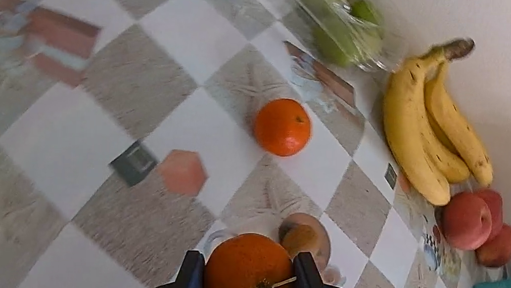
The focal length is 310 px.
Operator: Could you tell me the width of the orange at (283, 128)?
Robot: 3.9 centimetres
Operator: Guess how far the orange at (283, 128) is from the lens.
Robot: 19.8 centimetres
